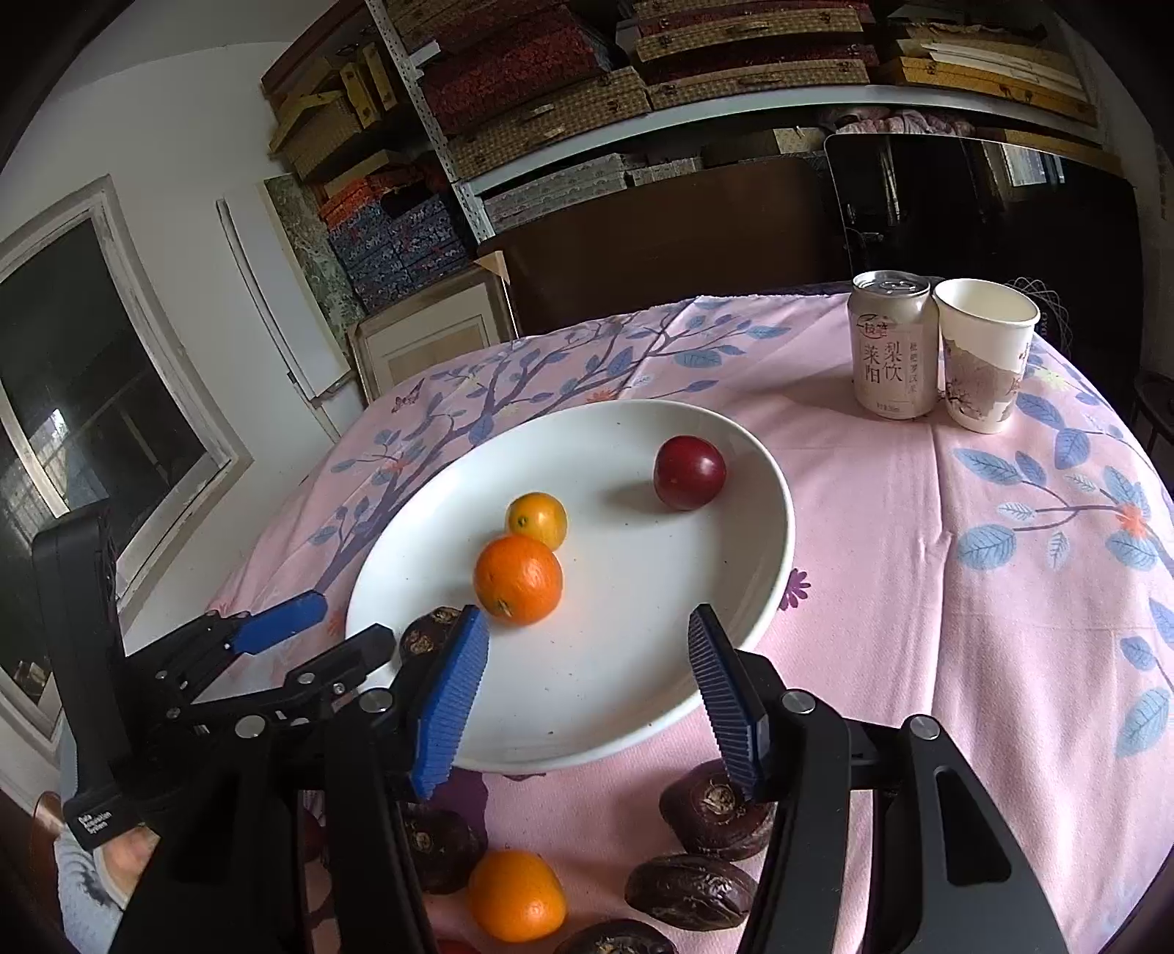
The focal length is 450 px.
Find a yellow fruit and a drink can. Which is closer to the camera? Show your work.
Yellow fruit: at (536, 514), depth ≈ 25.0 cm
Drink can: at (890, 306), depth ≈ 20.7 cm
Depths: 20.7 < 25.0
Closer: drink can
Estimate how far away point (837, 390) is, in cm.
29.5
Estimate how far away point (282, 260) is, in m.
1.083
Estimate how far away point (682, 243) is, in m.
0.933
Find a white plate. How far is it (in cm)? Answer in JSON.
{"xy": [577, 687], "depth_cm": 19.2}
